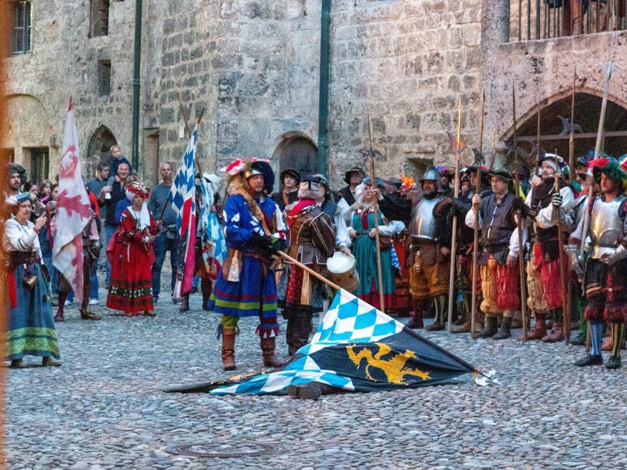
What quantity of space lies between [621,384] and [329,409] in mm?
2215

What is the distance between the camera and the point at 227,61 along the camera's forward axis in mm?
18417

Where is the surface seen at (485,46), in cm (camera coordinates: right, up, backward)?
(226, 249, -1567)

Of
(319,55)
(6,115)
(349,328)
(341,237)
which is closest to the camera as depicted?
(6,115)

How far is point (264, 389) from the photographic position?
771 centimetres

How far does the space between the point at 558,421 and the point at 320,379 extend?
5.61 feet

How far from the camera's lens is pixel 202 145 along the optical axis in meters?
19.0

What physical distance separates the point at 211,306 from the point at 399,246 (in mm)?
4336

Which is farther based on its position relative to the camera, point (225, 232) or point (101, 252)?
point (101, 252)

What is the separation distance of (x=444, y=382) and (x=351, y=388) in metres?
0.72

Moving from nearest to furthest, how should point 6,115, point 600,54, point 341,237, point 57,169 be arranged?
1. point 6,115
2. point 341,237
3. point 600,54
4. point 57,169

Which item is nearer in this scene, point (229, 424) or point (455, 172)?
point (229, 424)

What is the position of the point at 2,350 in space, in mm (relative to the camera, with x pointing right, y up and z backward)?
(-329, -122, -1258)

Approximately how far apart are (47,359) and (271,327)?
5.76 ft

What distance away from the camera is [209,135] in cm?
1865

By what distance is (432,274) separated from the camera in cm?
1183

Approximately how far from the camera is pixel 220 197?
59.0ft

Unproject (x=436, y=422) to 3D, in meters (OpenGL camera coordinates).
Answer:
(0.69, -1.05, -6.69)

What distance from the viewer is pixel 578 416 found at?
6877 millimetres

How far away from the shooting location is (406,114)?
17.0 metres

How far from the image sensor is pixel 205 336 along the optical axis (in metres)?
11.3

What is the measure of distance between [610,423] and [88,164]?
17.3 m

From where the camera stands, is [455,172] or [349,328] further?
[455,172]
